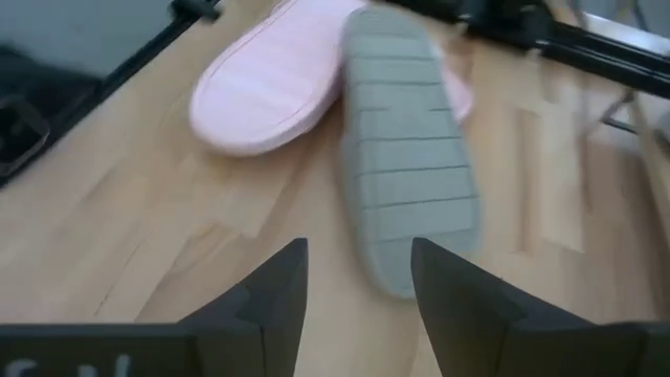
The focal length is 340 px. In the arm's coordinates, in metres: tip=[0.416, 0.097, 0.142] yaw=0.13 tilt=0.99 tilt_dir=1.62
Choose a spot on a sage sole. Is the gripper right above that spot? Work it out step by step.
Sage sole: pixel (408, 199)
Spot straight below the gripper: (320, 347)
Offset right in the picture ≈ 0.059 m
Offset up in the picture ≈ 0.094 m
Picture right, in the arm's axes = (cos(yaw), sin(yaw)) = (cos(0.13), sin(0.13)) = (0.992, 0.130)
Picture up, in the arm's axes = (-sin(yaw), cos(yaw)) = (-0.130, 0.992)
Move = offset right × picture right + offset up × picture up = 0.059 × (0.992, 0.130) + 0.094 × (-0.130, 0.992) = (0.046, 0.101) m
Target = tip + move = (0.416, 0.097) + (0.046, 0.101) = (0.462, 0.198) m
Length of the move = √(0.046² + 0.101²) = 0.111 m
Lined up (within 0.02 m)? 0.111 ≥ 0.02, so no
